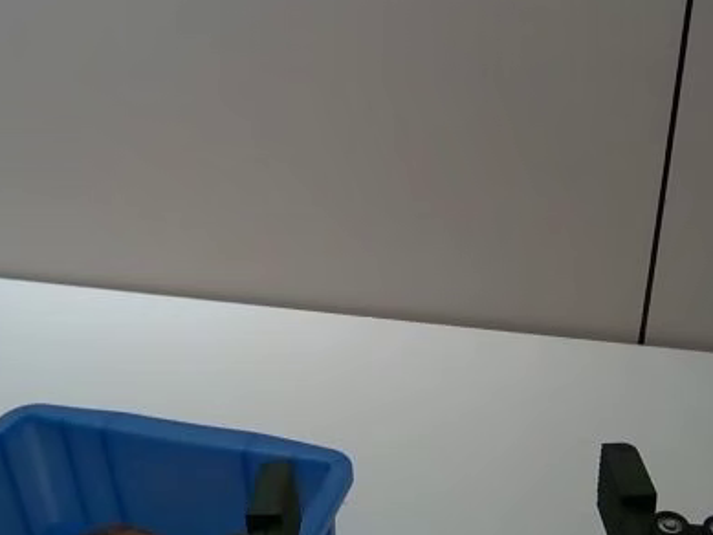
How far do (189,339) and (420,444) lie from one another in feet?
0.710

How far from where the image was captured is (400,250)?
57.0 cm

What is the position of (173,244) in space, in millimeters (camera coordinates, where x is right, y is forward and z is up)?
(-153, 627, 19)

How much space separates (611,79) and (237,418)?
336 mm

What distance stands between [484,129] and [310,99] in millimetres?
131

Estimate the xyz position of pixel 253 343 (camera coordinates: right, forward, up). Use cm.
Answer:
(-7.7, 56.2, -5.9)

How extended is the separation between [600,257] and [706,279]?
78mm

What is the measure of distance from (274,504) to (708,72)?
1.395 feet

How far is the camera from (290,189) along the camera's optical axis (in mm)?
577

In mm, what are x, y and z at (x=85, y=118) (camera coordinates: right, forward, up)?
(-214, 600, 119)

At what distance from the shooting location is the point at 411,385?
0.501 m

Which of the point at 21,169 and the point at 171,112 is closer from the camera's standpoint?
the point at 171,112

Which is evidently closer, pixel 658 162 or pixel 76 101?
pixel 658 162

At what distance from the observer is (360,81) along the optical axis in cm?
52.7

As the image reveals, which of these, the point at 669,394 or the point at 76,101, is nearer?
the point at 669,394

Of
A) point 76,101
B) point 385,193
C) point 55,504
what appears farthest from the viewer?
point 76,101

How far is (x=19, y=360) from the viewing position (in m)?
0.554

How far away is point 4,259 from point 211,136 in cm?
24.8

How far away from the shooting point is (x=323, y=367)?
1.724 feet

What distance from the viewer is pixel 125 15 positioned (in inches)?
21.87

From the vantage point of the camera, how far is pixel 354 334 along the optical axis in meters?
0.567

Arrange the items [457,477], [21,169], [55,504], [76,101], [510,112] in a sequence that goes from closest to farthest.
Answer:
[55,504] → [457,477] → [510,112] → [76,101] → [21,169]

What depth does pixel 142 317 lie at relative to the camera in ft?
1.985
